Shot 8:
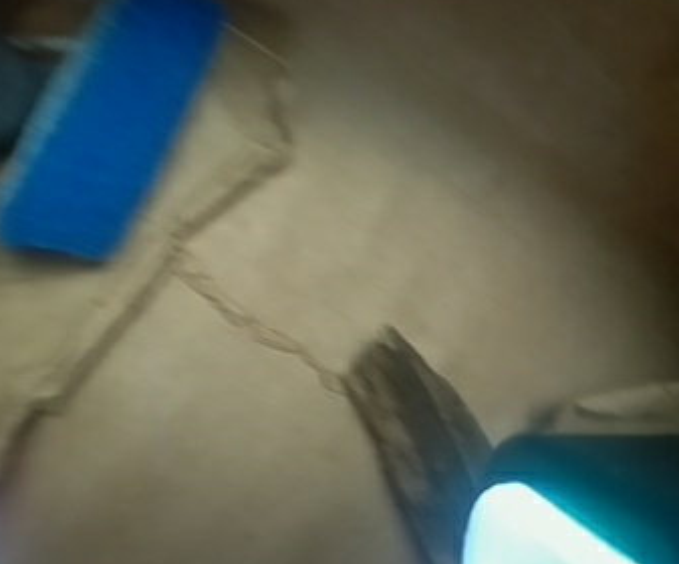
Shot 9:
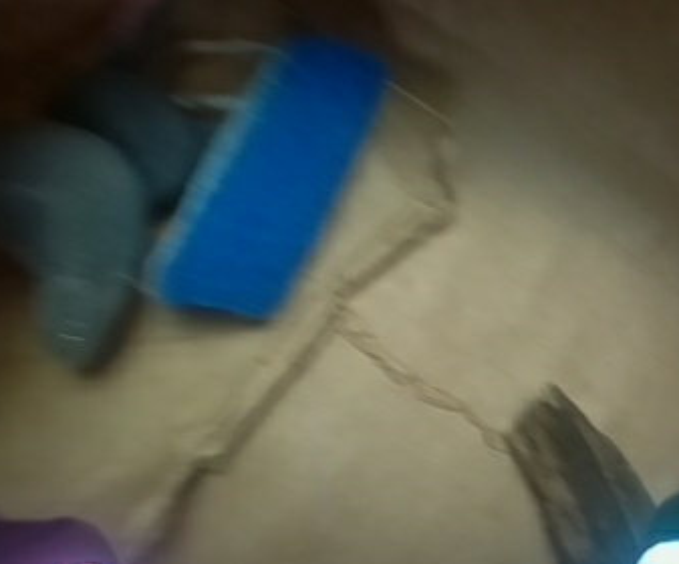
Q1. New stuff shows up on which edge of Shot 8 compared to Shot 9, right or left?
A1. right

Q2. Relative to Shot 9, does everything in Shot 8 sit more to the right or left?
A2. left

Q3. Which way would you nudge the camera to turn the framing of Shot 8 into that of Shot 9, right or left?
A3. left

